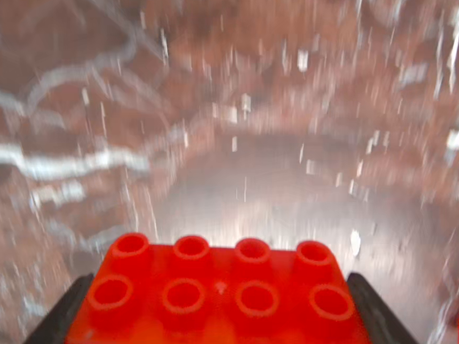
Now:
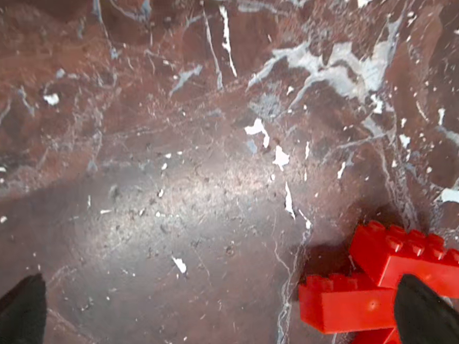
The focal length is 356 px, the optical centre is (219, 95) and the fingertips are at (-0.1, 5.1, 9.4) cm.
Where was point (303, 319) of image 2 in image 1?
out of view
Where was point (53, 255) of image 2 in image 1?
[259, 190]
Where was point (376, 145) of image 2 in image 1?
out of view
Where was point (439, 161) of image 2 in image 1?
out of view
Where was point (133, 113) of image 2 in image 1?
[358, 95]
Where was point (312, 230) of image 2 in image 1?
out of view
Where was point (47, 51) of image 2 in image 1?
[312, 26]
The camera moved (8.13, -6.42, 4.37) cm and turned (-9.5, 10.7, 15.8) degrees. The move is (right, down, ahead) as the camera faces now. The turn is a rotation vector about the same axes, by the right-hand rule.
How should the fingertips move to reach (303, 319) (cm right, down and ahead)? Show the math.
Same point in image 1: out of view, so can't triangulate
Depth ≈ 22.1 cm
Right of the camera ≈ 5.3 cm
Down from the camera ≈ 13.1 cm
Offset = (right, down, depth) − fingertips = (5.3, 13.1, 22.1) − (-0.1, 5.1, 9.4) = (5.4, 8.0, 12.7) cm
Is that point where the fingertips would close? no
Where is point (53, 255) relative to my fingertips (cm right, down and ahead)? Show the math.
Same point in image 1: (259, 190)
Lens distortion: small
Corrected for the turn = (259, 190) rotated by (9.5, -10.7, -15.8) degrees = (208, 124)
Parallax in x = 208 − 53 = 155 px
Pixels from centre = 208 − 219 = -11 px
Depth = (focal length × move right − pixels from centre × move ahead) / parallax = (356 × 8.13 − (-11) × 4.37) / 155 = (2894.28 − (-48.07)) / 155 = 2942.35 / 155 = 19.0 cm
Right of the camera ≈ -8.9 cm
Down from the camera ≈ 8.0 cm
Offset = (right, down, depth) − fingertips = (-8.9, 8.0, 19.0) − (-0.1, 5.1, 9.4) = (-8.8, 2.9, 9.6) cm
Is that point where the fingertips would close? no
